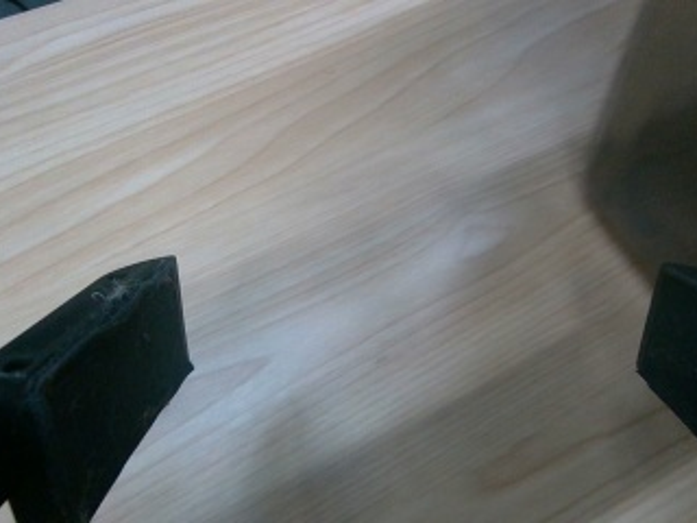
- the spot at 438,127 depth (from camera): 166mm
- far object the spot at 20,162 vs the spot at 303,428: the spot at 20,162
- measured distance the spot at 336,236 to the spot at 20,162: 119mm
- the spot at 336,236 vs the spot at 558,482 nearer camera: the spot at 558,482
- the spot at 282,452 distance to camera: 121mm
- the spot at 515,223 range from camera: 146mm
